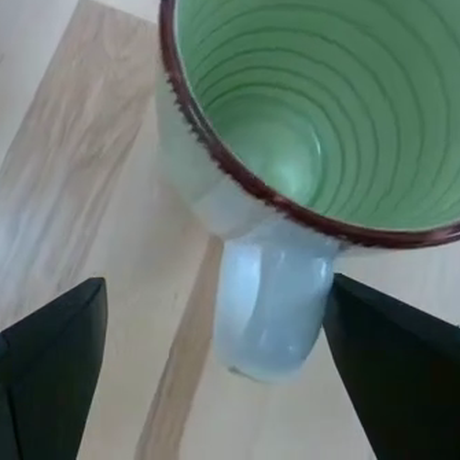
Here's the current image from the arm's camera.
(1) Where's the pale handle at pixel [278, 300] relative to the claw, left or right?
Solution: The answer is right.
